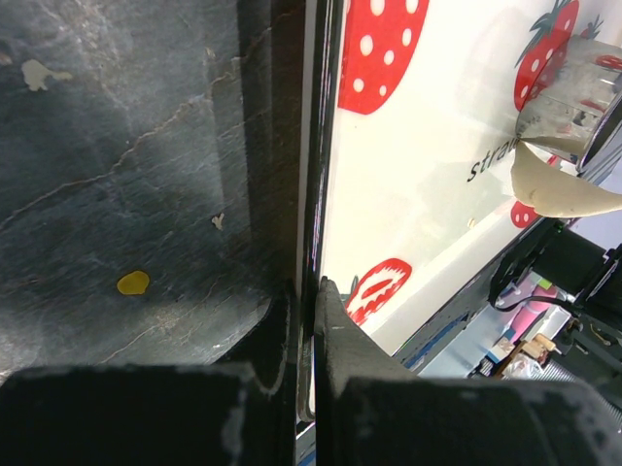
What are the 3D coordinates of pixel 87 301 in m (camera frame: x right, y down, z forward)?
(-0.049, 0.015, 0.093)

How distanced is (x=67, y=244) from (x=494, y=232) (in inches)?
11.93

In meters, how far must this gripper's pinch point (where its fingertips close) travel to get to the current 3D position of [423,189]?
0.069

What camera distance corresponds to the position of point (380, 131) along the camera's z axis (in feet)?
0.433

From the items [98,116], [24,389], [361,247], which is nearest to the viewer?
[24,389]

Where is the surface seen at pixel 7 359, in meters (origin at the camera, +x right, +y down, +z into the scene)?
(-0.063, 0.026, 0.087)

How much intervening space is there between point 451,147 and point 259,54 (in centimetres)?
11.1

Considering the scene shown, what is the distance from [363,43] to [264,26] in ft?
0.097

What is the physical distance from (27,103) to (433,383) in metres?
0.069

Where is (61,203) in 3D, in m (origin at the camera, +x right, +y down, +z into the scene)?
(-0.045, -0.005, 0.076)

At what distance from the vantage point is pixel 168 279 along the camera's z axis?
0.107 meters

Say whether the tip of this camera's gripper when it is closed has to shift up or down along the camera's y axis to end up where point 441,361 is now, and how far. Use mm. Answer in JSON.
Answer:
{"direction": "down", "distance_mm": 129}

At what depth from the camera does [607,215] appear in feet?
2.353

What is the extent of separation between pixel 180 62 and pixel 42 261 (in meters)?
0.046

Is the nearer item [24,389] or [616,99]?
[24,389]

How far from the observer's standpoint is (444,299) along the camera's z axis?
32.4 centimetres

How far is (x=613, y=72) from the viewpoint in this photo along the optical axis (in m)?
0.184

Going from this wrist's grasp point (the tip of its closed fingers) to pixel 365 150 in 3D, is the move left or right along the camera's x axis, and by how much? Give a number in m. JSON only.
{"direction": "right", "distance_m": 0.019}

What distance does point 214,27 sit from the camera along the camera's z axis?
0.078 metres

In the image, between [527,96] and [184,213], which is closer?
[184,213]

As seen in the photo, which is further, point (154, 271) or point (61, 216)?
point (154, 271)

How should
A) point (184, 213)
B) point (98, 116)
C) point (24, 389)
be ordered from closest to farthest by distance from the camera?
point (24, 389) → point (98, 116) → point (184, 213)

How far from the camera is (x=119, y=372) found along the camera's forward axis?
0.111ft

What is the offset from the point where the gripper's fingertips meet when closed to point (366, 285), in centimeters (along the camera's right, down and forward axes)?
(2.7, 0.6, 4.6)

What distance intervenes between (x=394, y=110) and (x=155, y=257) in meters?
0.082

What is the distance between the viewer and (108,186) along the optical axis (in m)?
0.081

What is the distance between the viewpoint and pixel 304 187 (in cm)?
11.3
